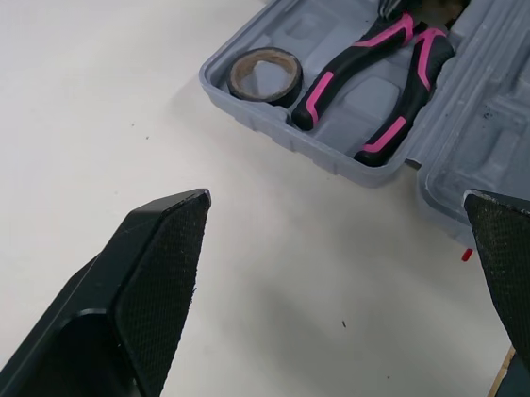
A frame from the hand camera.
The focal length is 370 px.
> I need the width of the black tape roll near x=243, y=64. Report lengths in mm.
43 millimeters
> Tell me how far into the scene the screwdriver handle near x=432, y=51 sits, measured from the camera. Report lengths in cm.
21.1 centimeters
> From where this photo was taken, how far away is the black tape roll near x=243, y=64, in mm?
220 millimeters
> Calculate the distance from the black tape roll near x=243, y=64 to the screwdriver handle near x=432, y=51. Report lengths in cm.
11.0 centimeters
